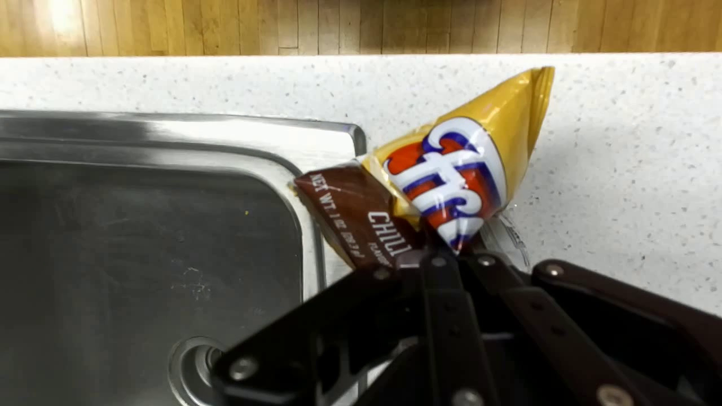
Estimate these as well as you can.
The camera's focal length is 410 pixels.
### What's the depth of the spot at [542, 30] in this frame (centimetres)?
99.6 centimetres

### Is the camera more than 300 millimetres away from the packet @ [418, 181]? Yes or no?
no

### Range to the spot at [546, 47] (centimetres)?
100.2 centimetres

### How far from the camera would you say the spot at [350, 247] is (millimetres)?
160 millimetres

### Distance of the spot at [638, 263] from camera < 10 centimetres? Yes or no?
no

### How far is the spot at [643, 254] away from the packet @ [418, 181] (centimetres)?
18.3 centimetres

